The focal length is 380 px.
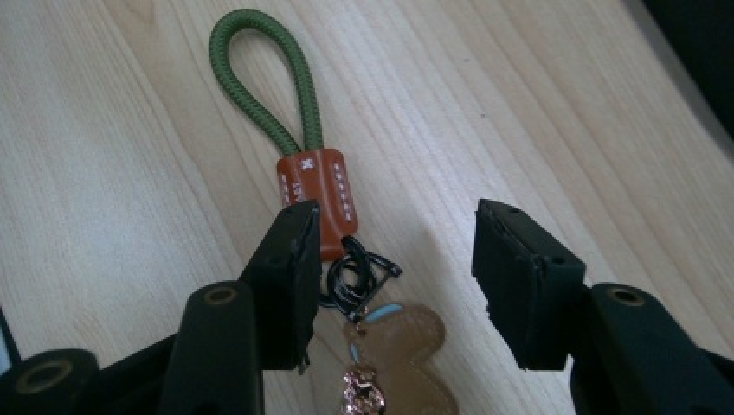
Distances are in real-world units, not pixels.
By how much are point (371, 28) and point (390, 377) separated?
0.135 metres

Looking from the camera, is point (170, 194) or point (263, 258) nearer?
point (263, 258)

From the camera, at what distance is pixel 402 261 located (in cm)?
14.1

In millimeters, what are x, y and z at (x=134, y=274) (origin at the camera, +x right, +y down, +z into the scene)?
(-89, 26, 143)

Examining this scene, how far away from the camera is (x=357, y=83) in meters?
0.150

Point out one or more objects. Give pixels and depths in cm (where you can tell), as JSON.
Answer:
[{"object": "tan leather charm", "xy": [399, 355], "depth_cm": 13.3}, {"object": "orange sleeve", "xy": [317, 194]}]

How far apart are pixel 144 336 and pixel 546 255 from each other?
0.464ft

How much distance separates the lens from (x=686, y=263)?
13.9cm

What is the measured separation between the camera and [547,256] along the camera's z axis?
0.071m

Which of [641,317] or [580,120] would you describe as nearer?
[641,317]

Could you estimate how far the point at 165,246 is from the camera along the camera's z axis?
0.144m

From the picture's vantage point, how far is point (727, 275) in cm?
13.8

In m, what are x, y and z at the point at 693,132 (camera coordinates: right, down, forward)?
(0.127, -0.029, 0.145)

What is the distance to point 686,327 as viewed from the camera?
0.136 meters

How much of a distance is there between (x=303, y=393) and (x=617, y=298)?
110 millimetres

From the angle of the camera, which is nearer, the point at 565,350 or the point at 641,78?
the point at 565,350

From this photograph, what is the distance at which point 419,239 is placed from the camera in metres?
0.142
